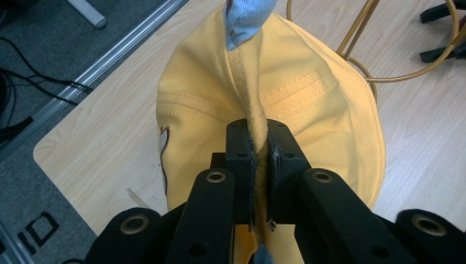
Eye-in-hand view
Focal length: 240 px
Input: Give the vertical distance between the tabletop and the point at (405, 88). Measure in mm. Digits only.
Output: 0
